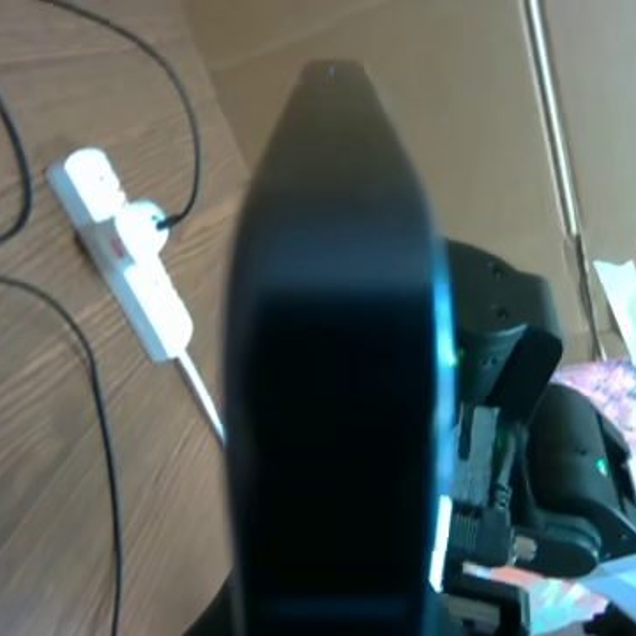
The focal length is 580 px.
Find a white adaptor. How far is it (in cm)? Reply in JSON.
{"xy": [113, 221], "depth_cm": 48.7}
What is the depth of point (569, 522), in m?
0.240
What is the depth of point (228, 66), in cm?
81.4
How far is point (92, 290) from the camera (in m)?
0.513
